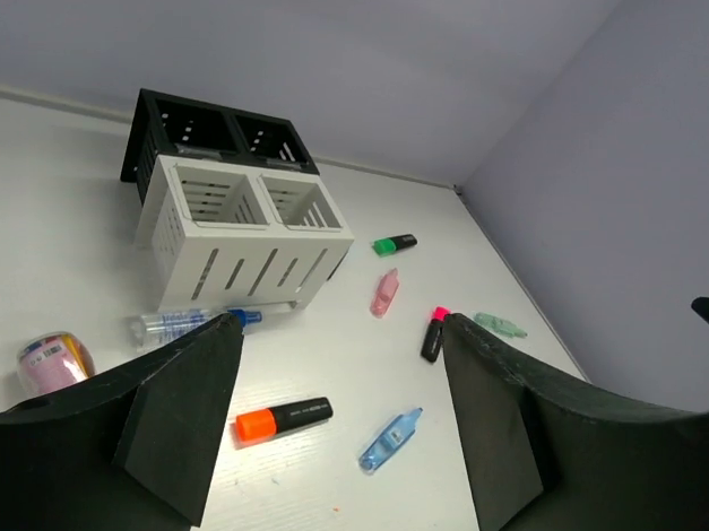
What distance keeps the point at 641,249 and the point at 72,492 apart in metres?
0.921

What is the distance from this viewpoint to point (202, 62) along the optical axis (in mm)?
641

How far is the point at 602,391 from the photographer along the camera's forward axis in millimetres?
82

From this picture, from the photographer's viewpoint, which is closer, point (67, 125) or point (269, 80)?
point (67, 125)

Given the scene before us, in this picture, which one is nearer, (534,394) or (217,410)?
(534,394)

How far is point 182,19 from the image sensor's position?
587mm

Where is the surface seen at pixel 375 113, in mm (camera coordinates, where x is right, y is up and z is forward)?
(40, 286, 837)

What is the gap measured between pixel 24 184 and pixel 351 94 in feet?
1.680

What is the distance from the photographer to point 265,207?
44.4cm

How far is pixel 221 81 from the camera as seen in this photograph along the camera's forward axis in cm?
67.4

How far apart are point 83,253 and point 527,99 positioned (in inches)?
35.37

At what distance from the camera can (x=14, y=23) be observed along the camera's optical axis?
20.60 inches

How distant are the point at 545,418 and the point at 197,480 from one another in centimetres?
8.7

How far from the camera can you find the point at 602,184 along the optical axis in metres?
0.851

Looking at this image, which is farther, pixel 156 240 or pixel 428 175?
pixel 428 175

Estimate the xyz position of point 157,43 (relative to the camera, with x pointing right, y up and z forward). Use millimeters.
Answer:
(-266, 300, 598)

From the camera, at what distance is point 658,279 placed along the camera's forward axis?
30.29 inches

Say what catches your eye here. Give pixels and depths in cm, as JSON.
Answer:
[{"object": "orange highlighter", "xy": [283, 419], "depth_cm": 42.8}, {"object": "pale green pen", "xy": [502, 325], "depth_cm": 76.0}]
